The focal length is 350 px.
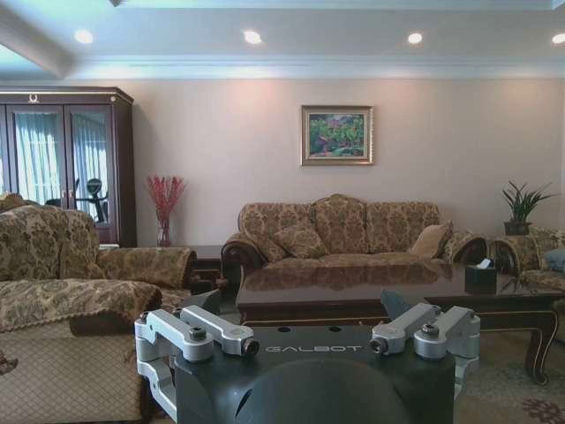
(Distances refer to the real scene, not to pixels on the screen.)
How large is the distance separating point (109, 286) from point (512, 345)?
8.174 feet

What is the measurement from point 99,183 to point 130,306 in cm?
239.3

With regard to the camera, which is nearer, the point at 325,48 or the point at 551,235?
the point at 551,235

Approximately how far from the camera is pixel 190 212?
12.321ft

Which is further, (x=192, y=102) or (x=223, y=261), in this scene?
(x=192, y=102)

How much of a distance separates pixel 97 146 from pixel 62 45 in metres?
1.068

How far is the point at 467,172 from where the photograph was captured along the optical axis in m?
3.858

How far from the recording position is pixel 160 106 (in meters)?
3.688

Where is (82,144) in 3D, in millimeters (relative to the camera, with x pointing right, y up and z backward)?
(-1929, 697, -3312)

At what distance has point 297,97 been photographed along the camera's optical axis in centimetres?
374.6

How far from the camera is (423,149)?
3827mm

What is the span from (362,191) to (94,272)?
274.9 cm

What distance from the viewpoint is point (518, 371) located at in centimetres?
198.5

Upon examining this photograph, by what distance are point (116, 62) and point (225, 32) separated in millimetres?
1345

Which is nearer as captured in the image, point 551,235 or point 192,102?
point 551,235

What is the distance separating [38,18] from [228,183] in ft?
6.975

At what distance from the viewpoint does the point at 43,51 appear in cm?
328.0

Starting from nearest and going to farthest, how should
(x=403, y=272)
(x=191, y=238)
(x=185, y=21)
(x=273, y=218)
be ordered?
(x=403, y=272)
(x=185, y=21)
(x=273, y=218)
(x=191, y=238)

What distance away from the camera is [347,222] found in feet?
11.604

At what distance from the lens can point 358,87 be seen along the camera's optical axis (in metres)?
3.767

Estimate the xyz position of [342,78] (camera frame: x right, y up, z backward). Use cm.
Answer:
(64.6, 150.7, -375.6)

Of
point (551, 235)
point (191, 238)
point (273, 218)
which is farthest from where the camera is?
point (191, 238)

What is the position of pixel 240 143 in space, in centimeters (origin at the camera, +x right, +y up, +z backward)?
(-46.2, 79.2, -374.6)
